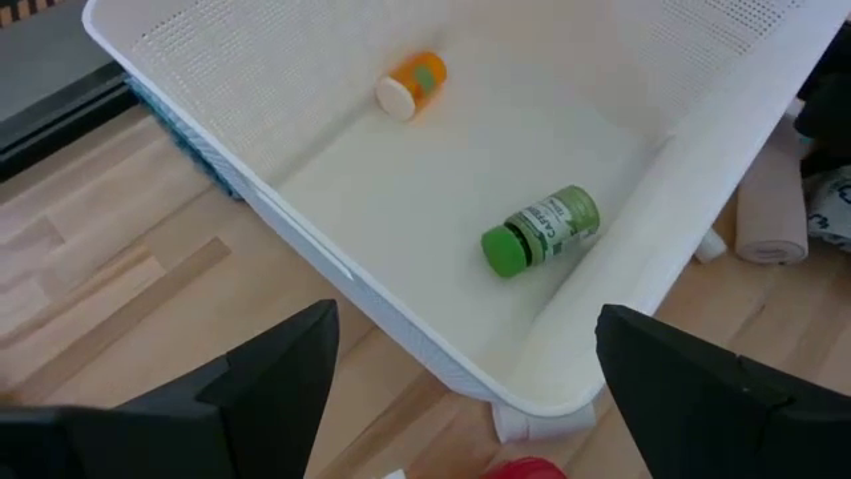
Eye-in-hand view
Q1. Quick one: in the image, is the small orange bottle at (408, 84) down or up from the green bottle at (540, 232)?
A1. up

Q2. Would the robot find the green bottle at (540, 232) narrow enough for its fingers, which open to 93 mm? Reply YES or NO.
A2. YES

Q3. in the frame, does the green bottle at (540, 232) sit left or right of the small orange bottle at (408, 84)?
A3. right

